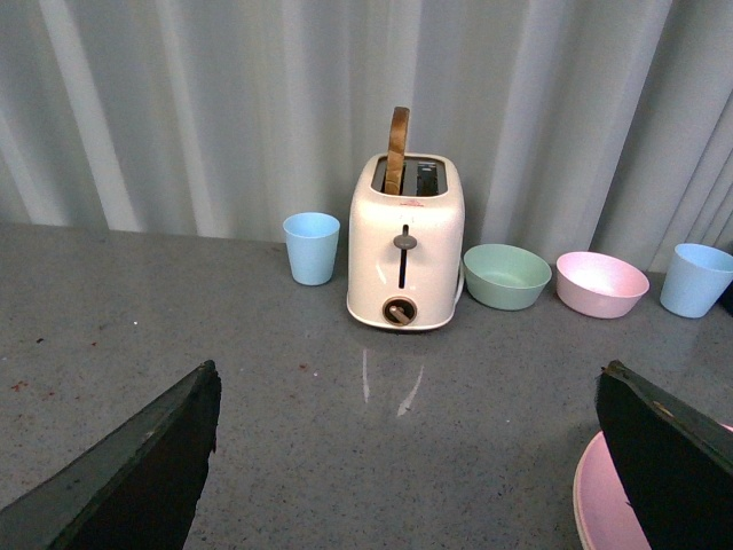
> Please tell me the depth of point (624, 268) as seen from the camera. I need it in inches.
It's roughly 25 inches from the lens.
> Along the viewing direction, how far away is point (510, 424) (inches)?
It's roughly 17 inches from the lens.
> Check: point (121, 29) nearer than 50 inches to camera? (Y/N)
Y
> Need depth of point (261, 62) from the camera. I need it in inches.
I'd estimate 24 inches.
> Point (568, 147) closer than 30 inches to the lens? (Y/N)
Y
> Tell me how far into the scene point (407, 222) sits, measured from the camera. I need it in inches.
The camera is 19 inches from point (407, 222).
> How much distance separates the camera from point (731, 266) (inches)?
That's 24 inches.
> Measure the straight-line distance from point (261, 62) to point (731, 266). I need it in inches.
Straight line: 27 inches.
